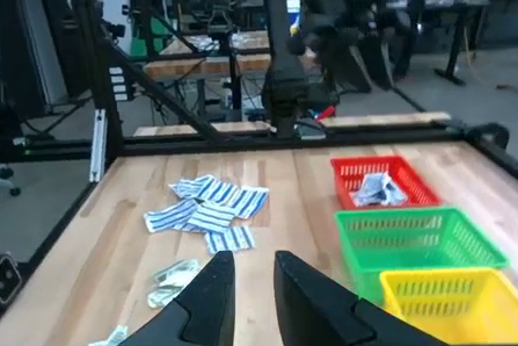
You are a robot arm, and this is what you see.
Query: Which way, and how far, should the hand shift sideways to be centered on the yellow bin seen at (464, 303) in cm?
Result: Close to 22.4 centimeters right.
Query: How far up or down in the gripper frame must the TCP shift to be aligned with the yellow bin in cm?
Result: That's 16.6 centimeters down, gripper frame.
